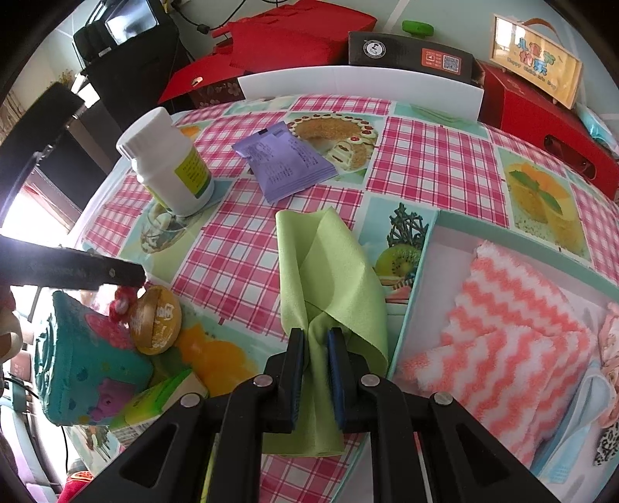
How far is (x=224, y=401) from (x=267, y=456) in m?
0.073

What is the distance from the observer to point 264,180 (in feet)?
0.591

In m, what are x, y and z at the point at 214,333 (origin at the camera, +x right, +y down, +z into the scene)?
(-0.067, 0.041, 0.146)

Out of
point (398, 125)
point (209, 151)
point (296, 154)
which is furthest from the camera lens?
point (209, 151)

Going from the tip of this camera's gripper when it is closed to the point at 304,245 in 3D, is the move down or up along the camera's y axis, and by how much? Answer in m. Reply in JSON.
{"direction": "up", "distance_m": 0.054}

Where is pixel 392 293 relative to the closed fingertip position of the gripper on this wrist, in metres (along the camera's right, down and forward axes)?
(0.046, -0.024, 0.008)

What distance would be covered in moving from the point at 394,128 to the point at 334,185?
0.105m

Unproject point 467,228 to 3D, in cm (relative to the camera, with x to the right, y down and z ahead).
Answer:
(9.6, -2.8, 12.4)

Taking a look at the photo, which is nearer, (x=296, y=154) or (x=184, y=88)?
(x=296, y=154)

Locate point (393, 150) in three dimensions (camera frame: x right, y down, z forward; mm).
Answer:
(74, -114, 191)

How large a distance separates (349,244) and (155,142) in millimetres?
162

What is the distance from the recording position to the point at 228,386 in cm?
12.9

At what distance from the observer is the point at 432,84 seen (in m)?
0.219

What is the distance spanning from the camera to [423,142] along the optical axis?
190 mm

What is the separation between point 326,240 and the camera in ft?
0.471

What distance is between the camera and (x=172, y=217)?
8.31 inches

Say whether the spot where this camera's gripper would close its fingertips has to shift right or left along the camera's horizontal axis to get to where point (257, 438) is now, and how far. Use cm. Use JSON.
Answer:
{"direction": "left", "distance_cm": 1.7}

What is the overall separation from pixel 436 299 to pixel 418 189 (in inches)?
3.62

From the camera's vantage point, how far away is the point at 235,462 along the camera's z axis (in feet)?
0.136

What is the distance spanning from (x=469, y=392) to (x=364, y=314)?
68 millimetres

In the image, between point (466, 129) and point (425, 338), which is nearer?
point (425, 338)

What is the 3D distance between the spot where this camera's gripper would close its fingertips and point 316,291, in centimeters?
2.6

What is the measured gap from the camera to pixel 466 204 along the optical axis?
0.505 feet

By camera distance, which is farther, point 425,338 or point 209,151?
point 209,151

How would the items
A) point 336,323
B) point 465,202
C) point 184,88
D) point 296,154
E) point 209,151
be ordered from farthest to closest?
point 184,88
point 209,151
point 296,154
point 465,202
point 336,323

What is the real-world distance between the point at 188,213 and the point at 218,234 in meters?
0.049

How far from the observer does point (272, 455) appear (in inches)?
4.20
